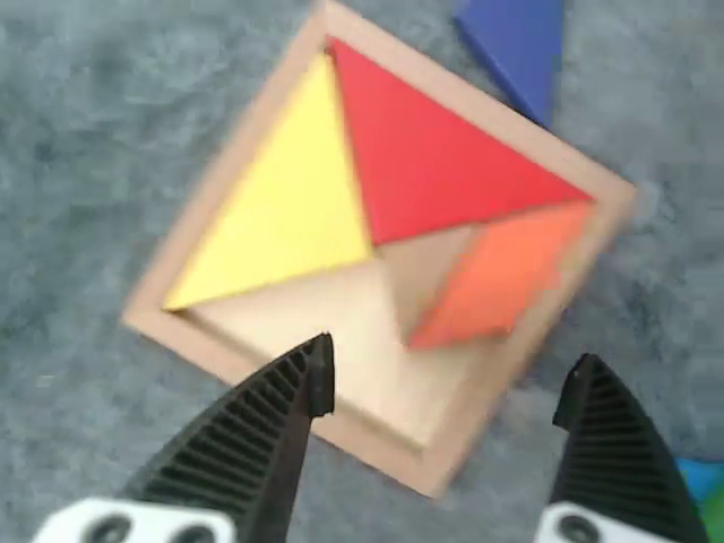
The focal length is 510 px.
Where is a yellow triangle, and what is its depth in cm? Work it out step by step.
Position in the image: (277, 204)
Opposite edges: (240, 178), (368, 257)
Span in pixels = sqrt((368 - 240)^2 + (257 - 178)^2) = 150 px
True span: about 4.9 cm
Distance from the camera = focal length * true span / span in pixels = 510 * 4.9 / 150 = 16.7 cm
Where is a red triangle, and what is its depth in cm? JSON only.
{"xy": [436, 148], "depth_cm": 16.1}
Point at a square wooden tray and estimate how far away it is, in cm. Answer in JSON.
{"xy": [234, 172], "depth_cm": 16.7}
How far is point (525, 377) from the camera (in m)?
0.174
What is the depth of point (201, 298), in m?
0.168
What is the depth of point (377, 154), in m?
0.161
